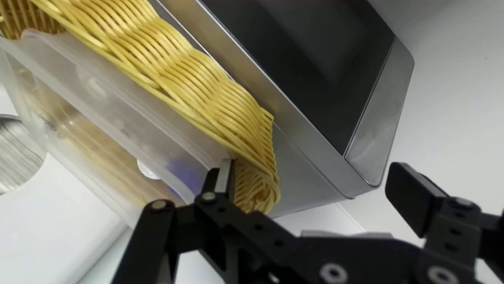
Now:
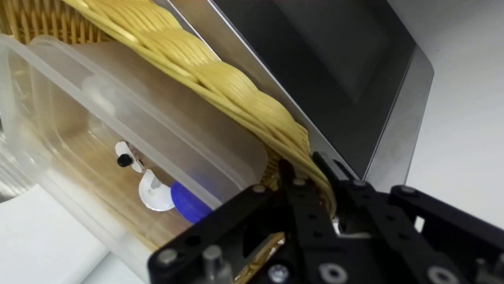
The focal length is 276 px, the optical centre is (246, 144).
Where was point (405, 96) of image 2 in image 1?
[385, 82]
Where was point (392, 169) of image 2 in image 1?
[373, 146]
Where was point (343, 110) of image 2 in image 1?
[322, 91]
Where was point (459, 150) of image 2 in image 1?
[446, 138]
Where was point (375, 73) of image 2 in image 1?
[354, 60]
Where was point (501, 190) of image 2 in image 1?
[491, 176]
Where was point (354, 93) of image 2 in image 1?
[332, 77]
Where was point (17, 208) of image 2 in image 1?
[13, 203]
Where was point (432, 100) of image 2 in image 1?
[416, 91]
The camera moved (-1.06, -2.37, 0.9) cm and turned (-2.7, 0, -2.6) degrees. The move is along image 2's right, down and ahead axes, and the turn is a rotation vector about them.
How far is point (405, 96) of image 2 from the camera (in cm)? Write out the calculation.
Same point in image 1: (385, 82)
Lens distortion: small
Corrected for the turn = (385, 82) rotated by (2.7, 0, 2.6) degrees = (390, 75)
Shift in y = 75 - 96 = -21 px
Pixels from centre = 75 - 144 = -69 px
Depth = (focal length · move down - pixels from centre · move ahead) / shift = (276 · (-2.37) - (-69) · 0.9) / (-21) = (-654.12 - (-62.1)) / (-21) = -592.02 / (-21) = 28.2 cm
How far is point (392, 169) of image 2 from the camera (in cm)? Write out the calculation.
Same point in image 1: (373, 146)
Lens distortion: small
Corrected for the turn = (373, 146) rotated by (2.7, 0, 2.6) degrees = (373, 139)
Shift in y = 139 - 169 = -30 px
Pixels from centre = 139 - 144 = -5 px
Depth = (focal length · move down - pixels from centre · move ahead) / shift = (276 · (-2.37) - (-5) · 0.9) / (-30) = (-654.12 - (-4.5)) / (-30) = -649.62 / (-30) = 21.7 cm
